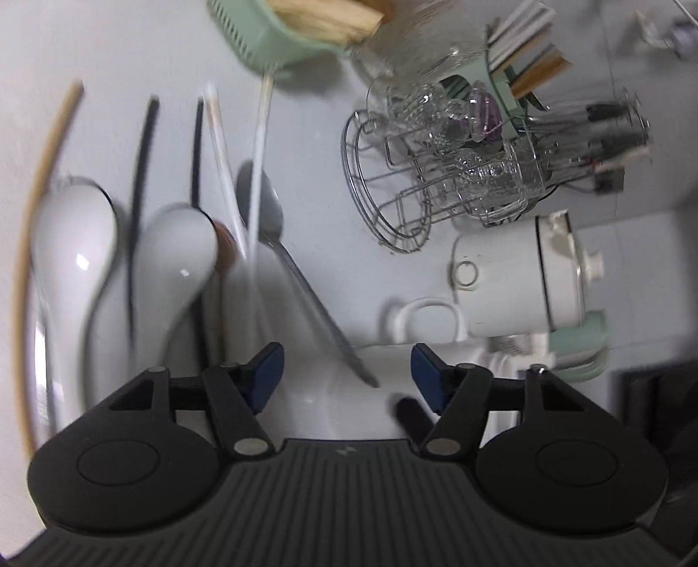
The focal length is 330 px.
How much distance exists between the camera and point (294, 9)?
0.179 meters

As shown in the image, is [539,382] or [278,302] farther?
[278,302]

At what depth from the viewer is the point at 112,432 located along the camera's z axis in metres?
0.053

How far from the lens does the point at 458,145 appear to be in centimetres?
30.6

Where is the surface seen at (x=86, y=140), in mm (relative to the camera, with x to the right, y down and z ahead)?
(-138, -71, 121)

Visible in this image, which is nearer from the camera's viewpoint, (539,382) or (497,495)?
(497,495)

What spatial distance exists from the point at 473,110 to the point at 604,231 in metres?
0.899

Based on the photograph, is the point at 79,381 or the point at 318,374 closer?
the point at 79,381

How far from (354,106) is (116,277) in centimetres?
28.4

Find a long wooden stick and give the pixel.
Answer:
(39,183)

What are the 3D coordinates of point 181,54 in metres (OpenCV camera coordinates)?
(-0.115, -0.153, 0.167)

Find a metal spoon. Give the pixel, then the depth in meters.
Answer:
(279, 244), 0.218 meters

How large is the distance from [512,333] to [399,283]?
0.216 metres

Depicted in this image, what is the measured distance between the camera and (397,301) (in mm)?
320

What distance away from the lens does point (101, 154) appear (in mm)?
128

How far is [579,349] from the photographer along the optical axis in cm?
58.7

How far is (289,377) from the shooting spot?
0.207 m

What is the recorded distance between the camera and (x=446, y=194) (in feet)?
1.193

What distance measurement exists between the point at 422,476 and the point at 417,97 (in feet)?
0.942
